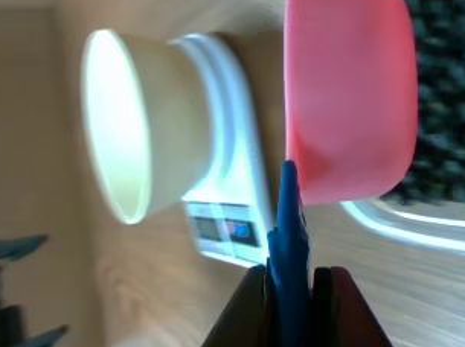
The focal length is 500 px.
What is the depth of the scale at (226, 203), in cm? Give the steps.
Actual size ≈ 21.5 cm
Edges: (199, 34), (236, 264)
Size in pixels = √((236 - 199)² + (264 - 34)²) = 233 px
Depth = focal length · actual size / size in pixels = 500 · 21.5 / 233 = 46.1 cm
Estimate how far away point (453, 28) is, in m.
0.197
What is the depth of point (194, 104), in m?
0.393
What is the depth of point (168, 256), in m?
0.673
